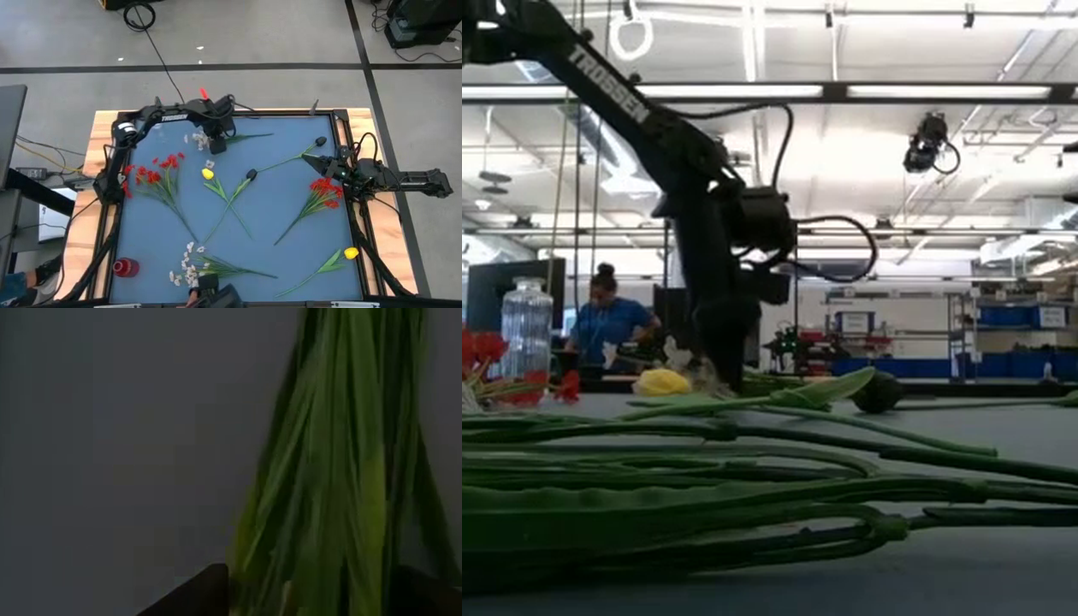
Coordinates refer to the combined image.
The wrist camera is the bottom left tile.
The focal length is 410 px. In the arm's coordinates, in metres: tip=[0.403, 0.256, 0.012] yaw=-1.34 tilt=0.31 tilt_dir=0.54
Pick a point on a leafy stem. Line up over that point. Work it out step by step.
Leafy stem: pixel (334, 536)
Going straight down, the gripper lands at: (316, 586)
Gap right in the image ≈ 0.004 m
Gap up in the image ≈ 0.014 m
Image right, in the arm's axes = (cos(yaw), sin(yaw)) = (cos(-1.34), sin(-1.34)) = (0.229, -0.973)
Image up, in the arm's axes = (-sin(yaw), cos(yaw)) = (0.973, 0.229)
Move = gap right × image right + gap up × image up = 0.004 × (0.229, -0.973) + 0.014 × (0.973, 0.229) = (0.015, -0.001) m
Goal = tip + move = (0.403, 0.256) + (0.015, -0.001) = (0.418, 0.255) m
Length of the move = √(0.015² + (-0.001)²) = 0.015 m
Lined up to begin with (within 0.02 m)? 0.015 < 0.02, so yes
